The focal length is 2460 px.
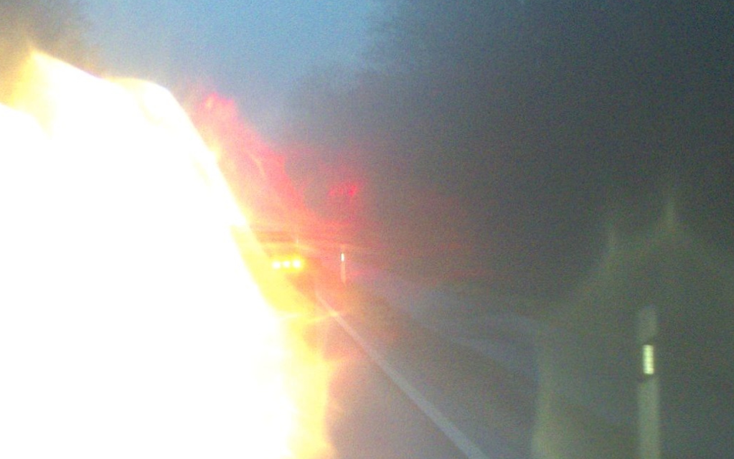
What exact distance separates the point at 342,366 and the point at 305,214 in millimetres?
1587

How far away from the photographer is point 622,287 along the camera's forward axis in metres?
15.4

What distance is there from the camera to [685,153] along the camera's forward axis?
55.2m

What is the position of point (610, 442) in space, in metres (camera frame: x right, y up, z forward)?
(1.52, -1.33, 15.44)

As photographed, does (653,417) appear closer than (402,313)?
Yes

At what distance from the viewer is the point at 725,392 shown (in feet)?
50.4

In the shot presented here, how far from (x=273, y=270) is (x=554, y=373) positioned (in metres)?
9.80

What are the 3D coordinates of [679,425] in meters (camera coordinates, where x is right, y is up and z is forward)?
(1.95, -1.21, 15.37)

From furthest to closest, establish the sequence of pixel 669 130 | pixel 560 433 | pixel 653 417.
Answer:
pixel 669 130, pixel 560 433, pixel 653 417

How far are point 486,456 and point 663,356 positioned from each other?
5.68 feet

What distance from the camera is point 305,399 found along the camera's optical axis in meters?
25.1

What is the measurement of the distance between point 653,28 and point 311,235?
1235 inches

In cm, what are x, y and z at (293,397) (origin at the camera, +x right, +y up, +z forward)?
(-75, -171, 2506)

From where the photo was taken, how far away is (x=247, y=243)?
25136 millimetres

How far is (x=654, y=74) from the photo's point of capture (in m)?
55.4

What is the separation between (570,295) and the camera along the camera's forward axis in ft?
50.4

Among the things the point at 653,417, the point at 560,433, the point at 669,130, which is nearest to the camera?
the point at 653,417

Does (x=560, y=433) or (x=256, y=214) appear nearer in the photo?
(x=560, y=433)

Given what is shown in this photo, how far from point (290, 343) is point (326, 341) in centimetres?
38

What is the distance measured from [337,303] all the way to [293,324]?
0.50 metres

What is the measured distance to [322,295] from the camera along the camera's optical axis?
25092 mm

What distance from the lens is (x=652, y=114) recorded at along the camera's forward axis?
5563 cm

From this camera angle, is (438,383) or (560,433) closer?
(560,433)
